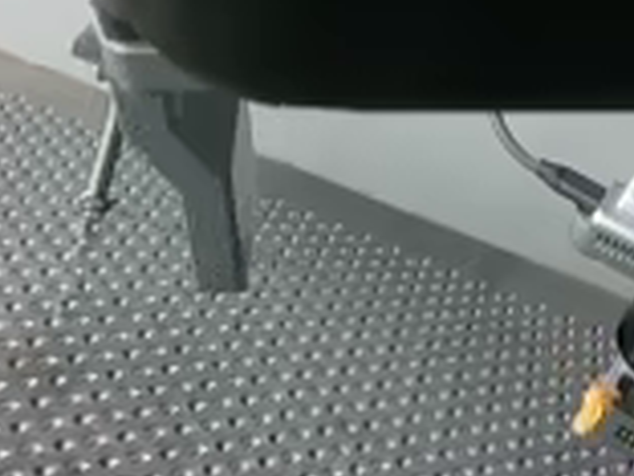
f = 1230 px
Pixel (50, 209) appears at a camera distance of 69 cm.
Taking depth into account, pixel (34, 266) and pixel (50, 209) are 6 cm apart.
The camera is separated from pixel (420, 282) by 76 cm.
